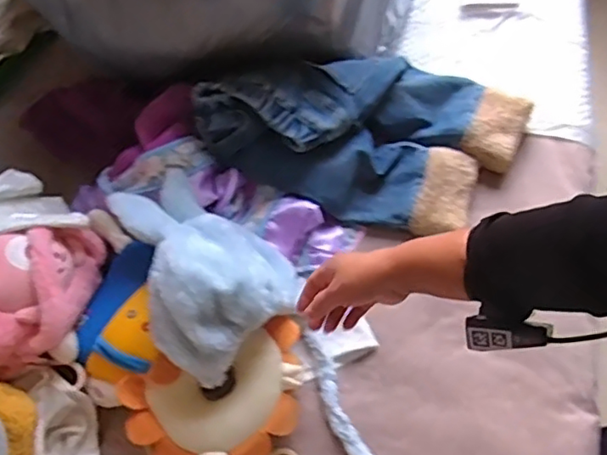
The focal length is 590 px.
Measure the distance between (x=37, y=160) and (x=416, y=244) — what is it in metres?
0.623

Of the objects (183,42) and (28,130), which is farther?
(28,130)

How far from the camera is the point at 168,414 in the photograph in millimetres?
734

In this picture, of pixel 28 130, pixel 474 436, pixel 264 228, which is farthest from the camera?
pixel 28 130

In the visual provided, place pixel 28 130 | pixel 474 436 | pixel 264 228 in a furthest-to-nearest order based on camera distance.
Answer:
1. pixel 28 130
2. pixel 264 228
3. pixel 474 436

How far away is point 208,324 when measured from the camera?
683mm

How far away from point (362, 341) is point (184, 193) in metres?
0.295

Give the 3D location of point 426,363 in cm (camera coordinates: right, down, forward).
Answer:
(16.4, 18.0, 76.5)

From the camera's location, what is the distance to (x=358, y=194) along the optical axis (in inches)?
33.07

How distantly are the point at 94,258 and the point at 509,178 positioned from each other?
0.576 metres

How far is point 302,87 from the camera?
0.808 m

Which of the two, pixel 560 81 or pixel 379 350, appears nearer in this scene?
pixel 379 350

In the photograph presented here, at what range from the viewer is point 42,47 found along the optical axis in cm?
99.4

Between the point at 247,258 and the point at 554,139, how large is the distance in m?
0.490

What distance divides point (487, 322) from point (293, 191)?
407 mm

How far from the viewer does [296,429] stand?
0.749 meters

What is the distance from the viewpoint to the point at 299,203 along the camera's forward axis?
0.814 meters

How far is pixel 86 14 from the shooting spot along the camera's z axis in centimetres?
76.9

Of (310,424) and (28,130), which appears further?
(28,130)

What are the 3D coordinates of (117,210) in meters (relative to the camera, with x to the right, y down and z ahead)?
(-0.214, -0.020, 0.736)

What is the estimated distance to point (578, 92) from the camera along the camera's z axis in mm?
855

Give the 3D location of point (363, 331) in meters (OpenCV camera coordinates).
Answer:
(0.082, 0.137, 0.777)

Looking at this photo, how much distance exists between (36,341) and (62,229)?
5.39 inches
